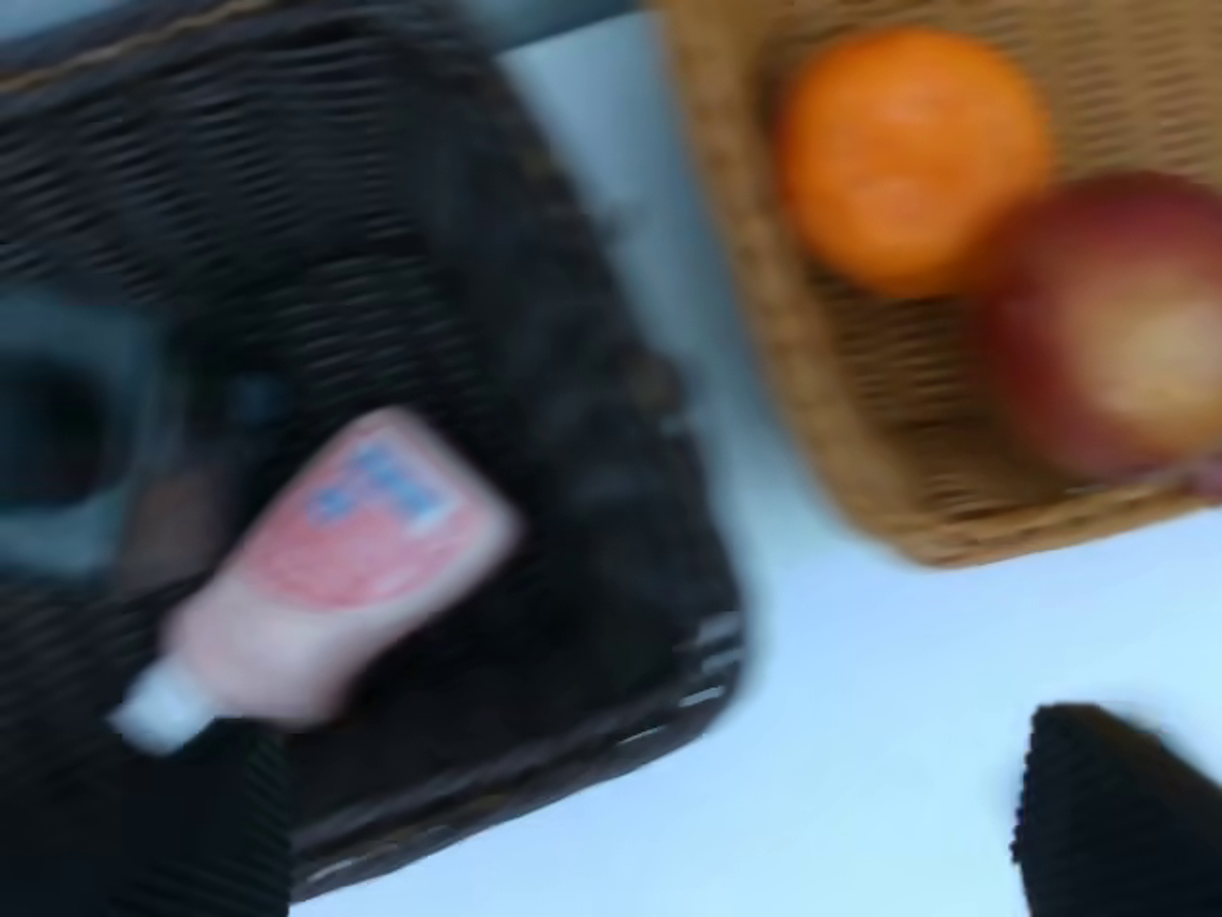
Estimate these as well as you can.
1. Which way should the dark basket at pixel x=312, y=180 slide to reach the nearer side edge of the photo, right or left? Return JSON.
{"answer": "left"}
2. Assuming the lens faces north, is the orange at pixel x=913, y=132 west or east of the pink plastic bottle at pixel x=384, y=533? Return JSON.
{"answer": "east"}
3. Which way would a fan aimed from the pink plastic bottle at pixel x=384, y=533 at the orange at pixel x=913, y=132 push the air, right or left as seen by the camera? Return JSON.
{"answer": "right"}
